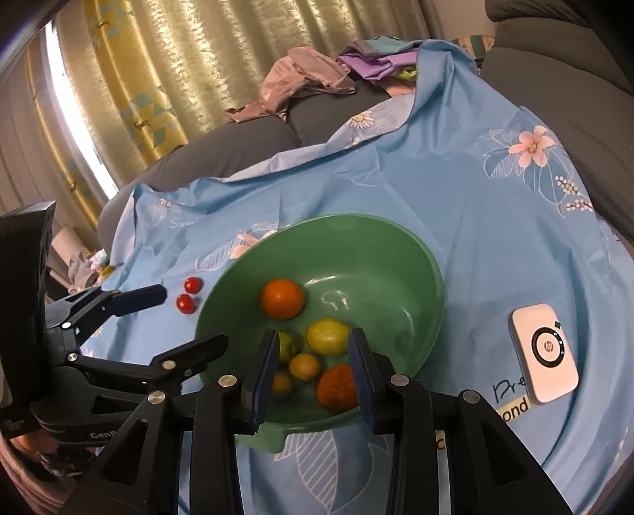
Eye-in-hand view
I'd like the distance from the camera to the spot at pixel (425, 393). (Unit: cm) Use a full sentence. Relative to the camera, the spot at pixel (425, 393) sits at a depth of 7.0 cm.
For this image, determine the depth of the spot at pixel (405, 150). (Unit: cm) Tell me briefly. The depth at the spot at pixel (405, 150) is 46.3 cm.
Is the spot at pixel (209, 450) in front of the spot at pixel (344, 318), as seen from the camera? Yes.
How far into the scene is the spot at pixel (323, 479), counting from the camera, in cm? Use a full sentence. The estimated depth of the spot at pixel (323, 479) from the camera is 13.7 cm.
